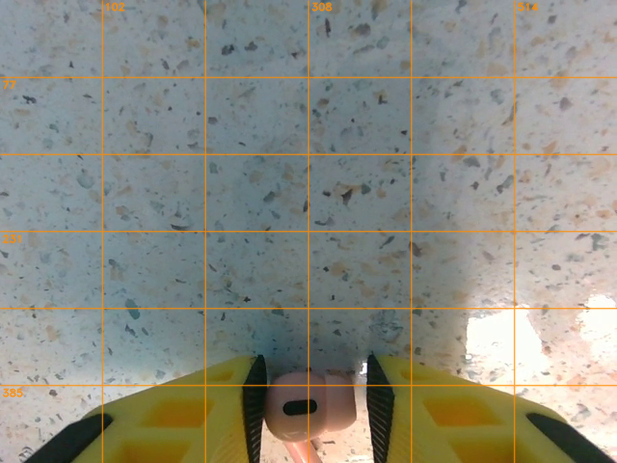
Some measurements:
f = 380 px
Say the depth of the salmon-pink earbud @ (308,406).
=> 8 cm
